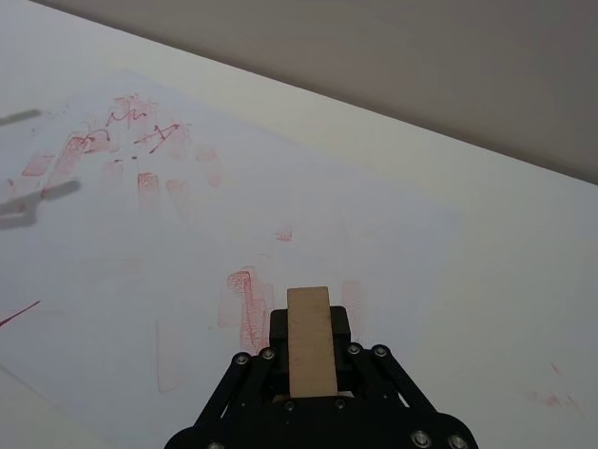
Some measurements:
Is the camera closer to the stamp seen at <310, 346> than to the surface at <494, 379>? (Y/N)
Answer:
Y.
which is nearer, the surface at <319, 275> or the surface at <559, 77>
Tell me briefly.
Answer:
Going with the surface at <319, 275>.
Of the surface at <375, 268> and the surface at <177, 135>, which has the smaller depth? Tell me briefly.
Answer:
Looks like the surface at <375, 268>.
How far away from the viewer does the surface at <402, 172> sit in mm? Tell me briefly.
Answer:
262 mm.
Measure the stamp seen at <310, 346> to the surface at <565, 94>, straight line. I need it in mm. Answer in a sentence.
Answer:
It comes to 263 mm.
Distance of the surface at <565, 94> from the lens in mm? Answer in a sentence.
Answer:
The camera is 264 mm from the surface at <565, 94>.
distance from the surface at <375, 268> to the surface at <319, 275> in mm? Tell me briefly.
Answer:
About 33 mm apart.
Estimate the distance that separates the surface at <494, 379> and the surface at <559, 77>. I need it in mm. Tell me briefly.
Answer:
Somewhere around 213 mm.
